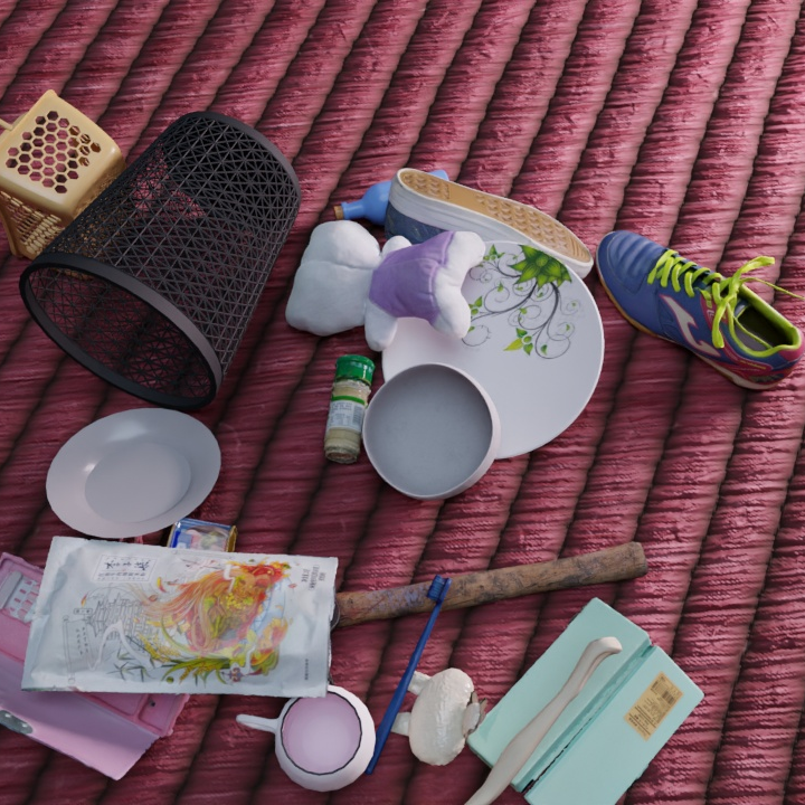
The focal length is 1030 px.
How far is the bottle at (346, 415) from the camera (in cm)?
105.6
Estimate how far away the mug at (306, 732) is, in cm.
91.1
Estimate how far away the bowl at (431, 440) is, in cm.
101.9
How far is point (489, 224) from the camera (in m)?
1.079
